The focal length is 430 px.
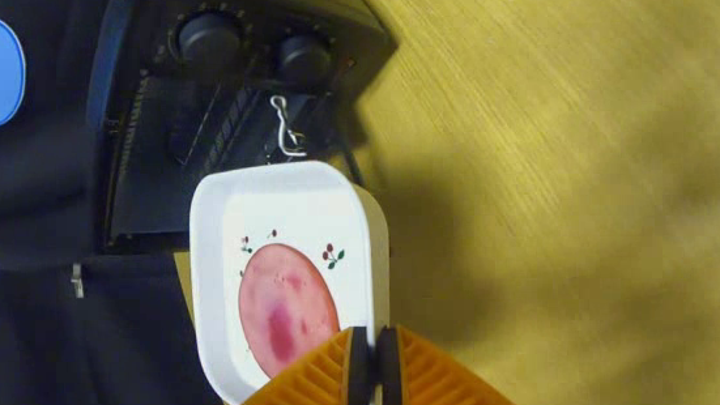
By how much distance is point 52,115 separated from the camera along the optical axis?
2.260 feet

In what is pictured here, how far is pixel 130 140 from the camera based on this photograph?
0.895 feet

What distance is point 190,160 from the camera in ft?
1.09

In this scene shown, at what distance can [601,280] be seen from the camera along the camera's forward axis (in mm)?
208

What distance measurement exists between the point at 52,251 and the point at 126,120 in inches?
37.50

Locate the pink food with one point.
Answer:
[285, 310]

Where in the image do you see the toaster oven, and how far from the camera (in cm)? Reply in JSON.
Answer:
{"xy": [213, 64], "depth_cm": 22.5}

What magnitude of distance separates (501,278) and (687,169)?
140 millimetres

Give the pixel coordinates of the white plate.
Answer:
[289,222]

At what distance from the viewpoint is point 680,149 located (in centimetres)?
16.5

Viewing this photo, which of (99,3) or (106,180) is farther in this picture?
(99,3)

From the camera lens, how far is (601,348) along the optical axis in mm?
209

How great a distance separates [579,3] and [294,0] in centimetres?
16.6

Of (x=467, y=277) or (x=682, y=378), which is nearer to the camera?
(x=682, y=378)

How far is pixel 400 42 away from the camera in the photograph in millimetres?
300

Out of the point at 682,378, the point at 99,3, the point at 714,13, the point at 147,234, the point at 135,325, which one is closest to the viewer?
the point at 714,13

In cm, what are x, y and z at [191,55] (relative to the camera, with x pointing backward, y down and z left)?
(-21.2, -9.1, 9.5)

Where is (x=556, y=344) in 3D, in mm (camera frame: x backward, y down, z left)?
(-233, 104, -119)

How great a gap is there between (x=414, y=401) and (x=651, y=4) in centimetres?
22.5

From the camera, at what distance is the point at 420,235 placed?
0.32 m
